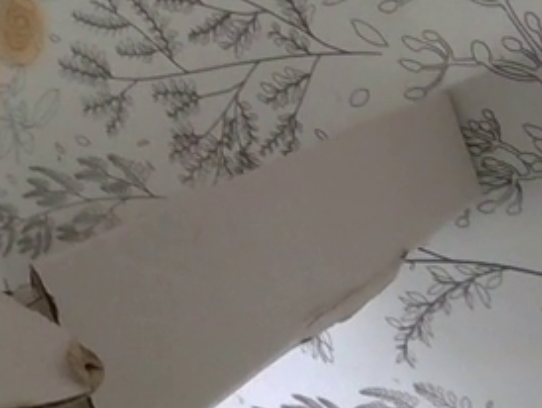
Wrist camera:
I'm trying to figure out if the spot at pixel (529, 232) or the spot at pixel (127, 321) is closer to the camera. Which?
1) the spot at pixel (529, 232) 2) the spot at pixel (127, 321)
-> 2)
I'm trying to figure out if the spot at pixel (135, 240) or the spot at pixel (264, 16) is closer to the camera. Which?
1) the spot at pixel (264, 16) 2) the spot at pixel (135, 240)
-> 2)
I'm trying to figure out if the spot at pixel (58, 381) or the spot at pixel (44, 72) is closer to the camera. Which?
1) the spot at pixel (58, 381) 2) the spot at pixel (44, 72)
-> 1)
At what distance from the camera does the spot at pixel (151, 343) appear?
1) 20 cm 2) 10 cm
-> 2)
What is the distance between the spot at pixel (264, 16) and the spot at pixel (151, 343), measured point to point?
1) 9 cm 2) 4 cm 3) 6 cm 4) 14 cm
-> 4)
